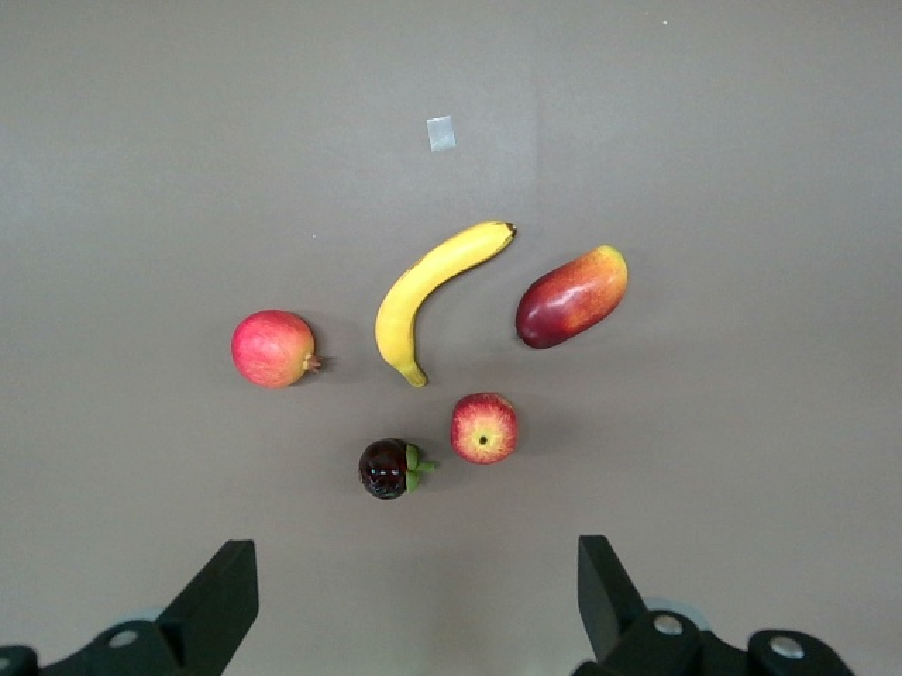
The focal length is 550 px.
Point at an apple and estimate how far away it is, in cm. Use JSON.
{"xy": [484, 421], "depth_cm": 52.9}
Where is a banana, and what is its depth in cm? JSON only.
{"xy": [474, 245], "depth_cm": 52.3}
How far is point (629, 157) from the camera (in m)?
0.522
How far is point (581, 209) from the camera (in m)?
0.535
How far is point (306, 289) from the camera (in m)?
0.570
